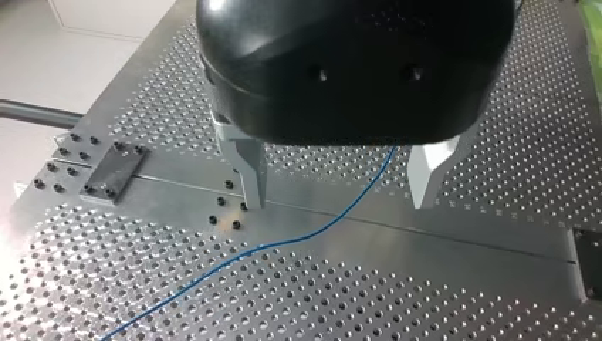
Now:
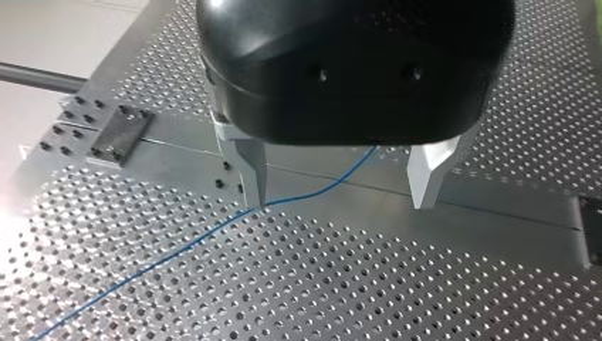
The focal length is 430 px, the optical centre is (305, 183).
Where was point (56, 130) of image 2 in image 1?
[50, 167]
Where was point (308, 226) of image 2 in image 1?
[303, 263]
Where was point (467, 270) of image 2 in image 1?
[464, 306]
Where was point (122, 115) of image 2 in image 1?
[117, 152]
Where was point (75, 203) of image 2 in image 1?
[68, 243]
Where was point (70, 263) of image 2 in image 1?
[60, 305]
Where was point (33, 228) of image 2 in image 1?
[24, 268]
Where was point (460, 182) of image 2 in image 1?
[454, 214]
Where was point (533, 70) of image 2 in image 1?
[526, 101]
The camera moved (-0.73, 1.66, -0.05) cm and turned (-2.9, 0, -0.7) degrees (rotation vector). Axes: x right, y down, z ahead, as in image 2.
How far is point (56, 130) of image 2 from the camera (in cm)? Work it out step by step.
Same point in image 1: (50, 167)
Lens distortion: small
With the camera's turn undone = (50, 167) rotated by (2.9, 0, 0.7) degrees = (49, 142)
Parallax in y = 142 - 130 = 12 px
Pixels from centre = 142 - 183 = -41 px
Depth = (focal length * move down - pixels from centre * move ahead) / parallax = (430 * 1.66 - (-41) * (-0.05)) / 12 = (713.8 - 2.05) / 12 = 711.75 / 12 = 59.3 cm
